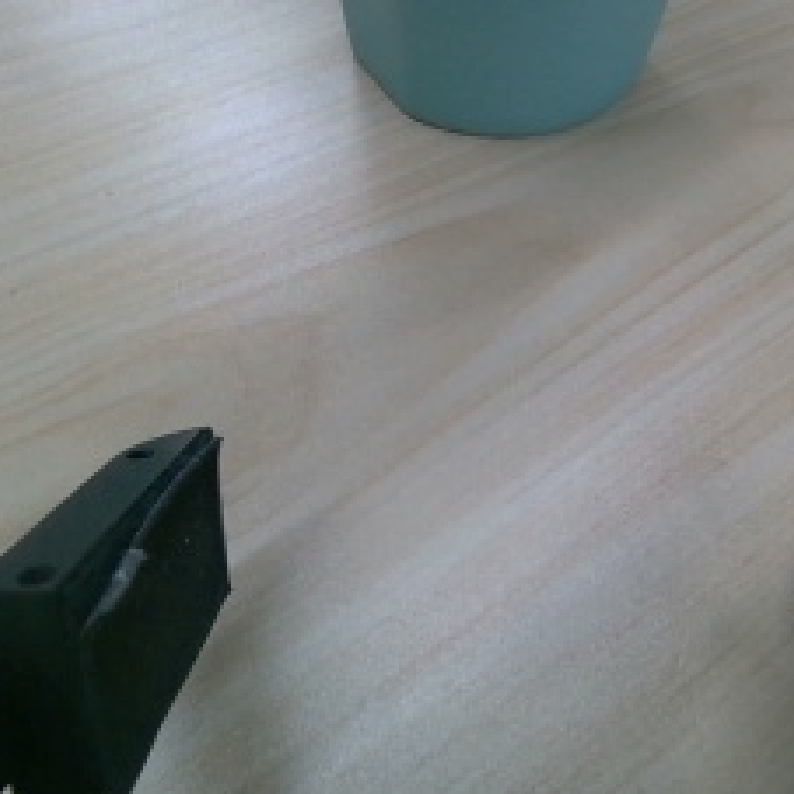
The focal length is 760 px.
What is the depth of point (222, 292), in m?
0.14
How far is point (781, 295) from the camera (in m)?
0.15
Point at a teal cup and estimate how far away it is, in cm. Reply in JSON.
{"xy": [501, 68], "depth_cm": 15.3}
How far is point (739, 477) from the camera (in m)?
0.12
